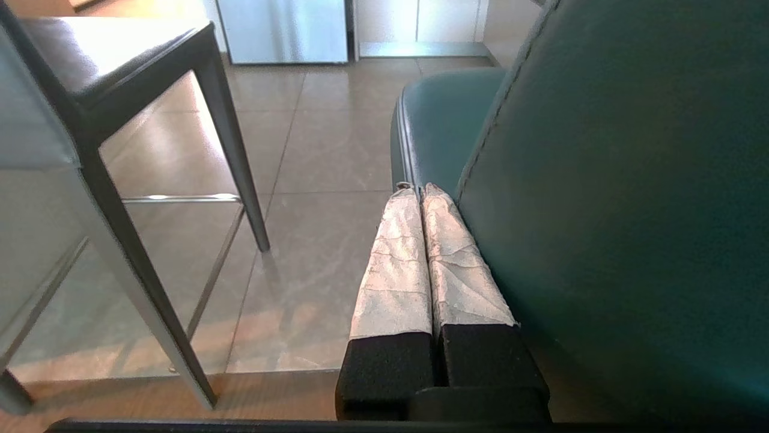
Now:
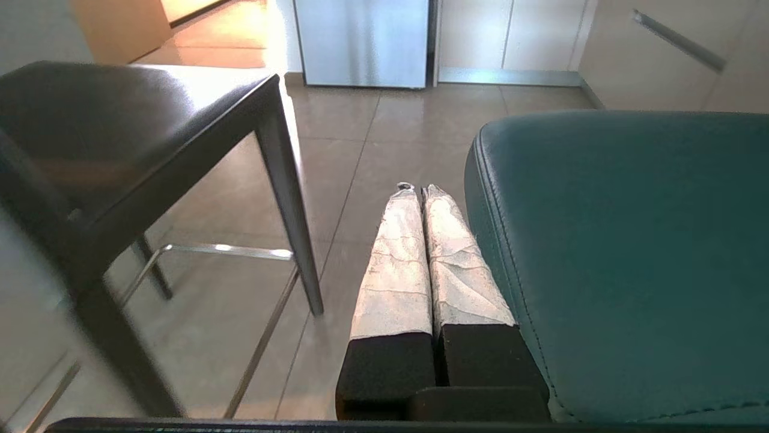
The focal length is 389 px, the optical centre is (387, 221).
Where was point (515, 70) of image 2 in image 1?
[428, 42]
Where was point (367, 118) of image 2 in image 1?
[295, 91]
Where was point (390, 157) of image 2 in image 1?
[320, 123]
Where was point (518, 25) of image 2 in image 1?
[428, 1]
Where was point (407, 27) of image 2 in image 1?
[325, 4]
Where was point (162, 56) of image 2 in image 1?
hidden
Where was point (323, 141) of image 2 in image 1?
[254, 113]
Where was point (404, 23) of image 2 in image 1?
[323, 0]
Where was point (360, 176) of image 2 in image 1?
[293, 140]
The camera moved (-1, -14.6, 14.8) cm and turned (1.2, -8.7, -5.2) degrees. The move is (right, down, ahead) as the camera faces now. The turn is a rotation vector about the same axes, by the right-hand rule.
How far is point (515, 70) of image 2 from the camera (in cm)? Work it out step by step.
Same point in image 1: (428, 42)
Lens distortion: small
Corrected for the turn = (428, 42) rotated by (-1.2, 8.7, 5.2) degrees = (505, 54)
Shift in y = 54 - 70 = -16 px
Pixels from centre = 54 - 221 = -167 px
Depth = (focal length * move down - pixels from centre * move ahead) / shift = (389 * (-14.6) - (-167) * 14.8) / (-16) = (-5679.4 - (-2471.6)) / (-16) = -3207.8 / (-16) = 200.5 cm
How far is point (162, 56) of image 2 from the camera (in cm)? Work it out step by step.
Same point in image 1: hidden, so can't triangulate
Depth ~ 266.6 cm
